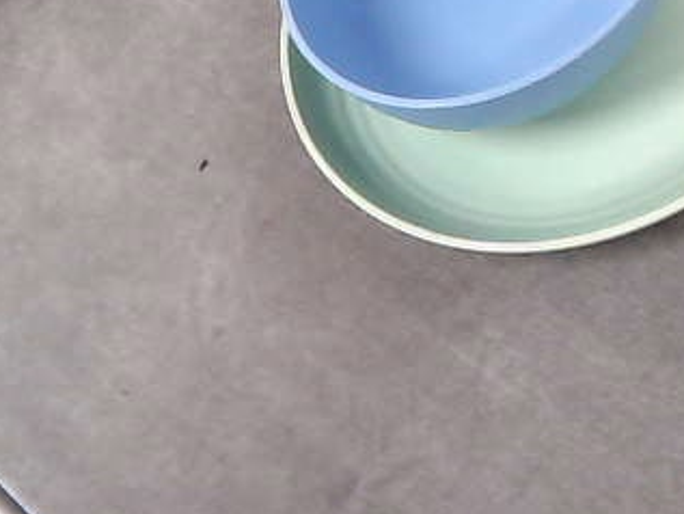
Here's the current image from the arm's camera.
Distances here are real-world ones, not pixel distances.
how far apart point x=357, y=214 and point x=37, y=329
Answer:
146 mm
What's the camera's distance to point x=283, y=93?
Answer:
404 mm
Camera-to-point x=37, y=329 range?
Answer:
408 mm
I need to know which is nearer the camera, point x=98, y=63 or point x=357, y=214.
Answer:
point x=357, y=214
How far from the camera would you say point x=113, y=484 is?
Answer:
366 mm
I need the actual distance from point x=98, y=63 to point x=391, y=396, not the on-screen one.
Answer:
217 mm
